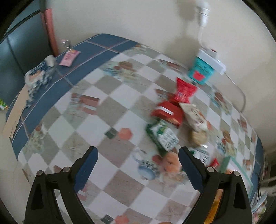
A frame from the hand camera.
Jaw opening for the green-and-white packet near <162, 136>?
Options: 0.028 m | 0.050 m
0.050 m

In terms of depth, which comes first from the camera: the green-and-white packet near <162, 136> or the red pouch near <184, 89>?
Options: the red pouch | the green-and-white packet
the green-and-white packet

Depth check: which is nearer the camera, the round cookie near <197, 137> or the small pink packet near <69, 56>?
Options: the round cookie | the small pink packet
the round cookie

